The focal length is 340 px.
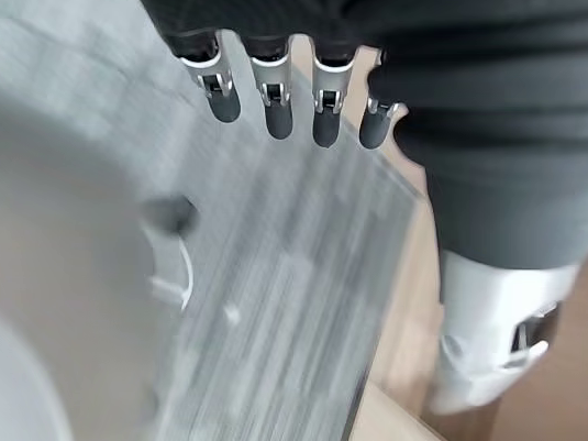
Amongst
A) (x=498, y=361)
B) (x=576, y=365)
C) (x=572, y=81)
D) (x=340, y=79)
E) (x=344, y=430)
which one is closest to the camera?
(x=572, y=81)

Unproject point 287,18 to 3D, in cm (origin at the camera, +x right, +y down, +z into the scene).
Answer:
(-0.1, -4.0, 7.0)

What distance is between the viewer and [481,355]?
0.070 m

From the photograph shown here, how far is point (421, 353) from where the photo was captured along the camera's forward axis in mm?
722

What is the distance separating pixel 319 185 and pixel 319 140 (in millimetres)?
510

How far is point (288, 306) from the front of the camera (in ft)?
2.213

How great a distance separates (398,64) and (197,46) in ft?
0.285

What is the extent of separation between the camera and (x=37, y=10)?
1.728 feet

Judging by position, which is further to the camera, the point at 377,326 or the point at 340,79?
the point at 377,326

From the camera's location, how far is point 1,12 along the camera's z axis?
0.512m

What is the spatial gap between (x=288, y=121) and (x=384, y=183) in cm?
60.6

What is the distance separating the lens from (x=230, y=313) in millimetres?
632

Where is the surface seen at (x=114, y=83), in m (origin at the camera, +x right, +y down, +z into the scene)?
(-0.284, -0.218, 0.563)

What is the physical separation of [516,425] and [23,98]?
0.986 metres

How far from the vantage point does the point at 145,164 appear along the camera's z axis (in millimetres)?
580

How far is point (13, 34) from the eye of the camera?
1.697ft

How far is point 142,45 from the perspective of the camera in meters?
0.575

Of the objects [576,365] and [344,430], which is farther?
[344,430]

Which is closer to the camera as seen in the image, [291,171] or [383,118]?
[383,118]

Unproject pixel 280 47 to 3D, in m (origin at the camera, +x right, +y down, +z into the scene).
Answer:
(-0.005, -0.065, 0.133)

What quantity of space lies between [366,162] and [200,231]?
1.225ft

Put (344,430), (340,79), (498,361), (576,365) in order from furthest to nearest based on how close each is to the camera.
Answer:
(344,430)
(576,365)
(340,79)
(498,361)

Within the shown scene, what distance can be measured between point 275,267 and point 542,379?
1.754 feet
